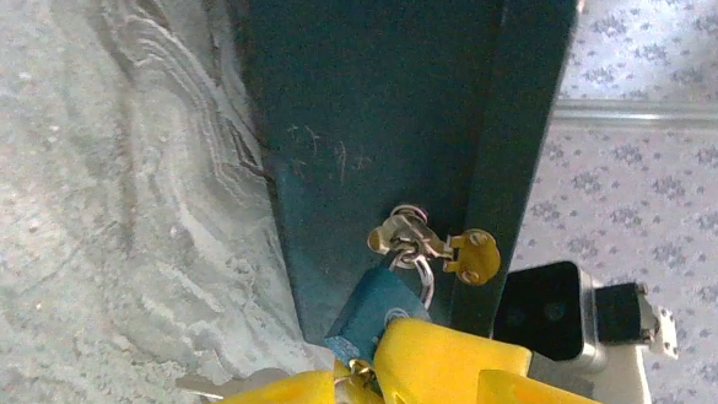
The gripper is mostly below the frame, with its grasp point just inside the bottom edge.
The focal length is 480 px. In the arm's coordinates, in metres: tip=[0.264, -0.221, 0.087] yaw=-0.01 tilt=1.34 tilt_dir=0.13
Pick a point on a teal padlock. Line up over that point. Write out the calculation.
Teal padlock: at (371, 311)
Spot straight below the gripper: (99, 343)
Gap right in the picture ≈ 0.026 m
Gap up in the picture ≈ 0.002 m
Picture right, in the arm's axes = (cos(yaw), sin(yaw)) = (cos(-0.01), sin(-0.01)) = (1.000, -0.010)
Picture up, in the arm's axes = (-sin(yaw), cos(yaw)) = (0.010, 1.000)
Move = gap right × picture right + gap up × picture up = 0.026 × (1.000, -0.010) + 0.002 × (0.010, 1.000) = (0.026, 0.002) m
Target = tip + move = (0.264, -0.221) + (0.026, 0.002) = (0.290, -0.219) m
Distance to move = √(0.026² + 0.002²) = 0.026 m
Already lined up (within 0.02 m)? 0.026 ≥ 0.02, so no
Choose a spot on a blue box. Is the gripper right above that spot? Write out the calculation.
Blue box: at (370, 68)
Spot straight below the gripper: (99, 343)
Gap right in the picture ≈ 0.041 m
Gap up in the picture ≈ 0.059 m
Picture right, in the arm's axes = (cos(yaw), sin(yaw)) = (cos(-0.01), sin(-0.01)) = (1.000, -0.010)
Picture up, in the arm's axes = (-sin(yaw), cos(yaw)) = (0.010, 1.000)
Move = gap right × picture right + gap up × picture up = 0.041 × (1.000, -0.010) + 0.059 × (0.010, 1.000) = (0.042, 0.059) m
Target = tip + move = (0.264, -0.221) + (0.042, 0.059) = (0.306, -0.162) m
Distance to move = √(0.042² + 0.059²) = 0.072 m
Lined up (within 0.02 m)? 0.072 ≥ 0.02, so no
